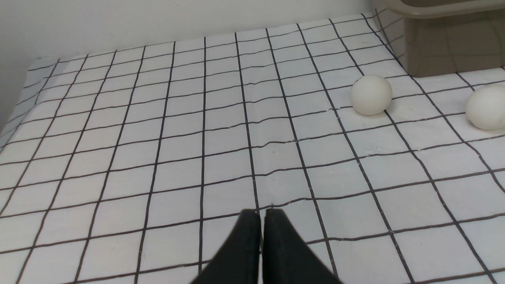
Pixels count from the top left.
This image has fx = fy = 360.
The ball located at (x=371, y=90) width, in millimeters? 39 millimeters.
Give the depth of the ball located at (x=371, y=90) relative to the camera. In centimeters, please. 34.4 centimeters.
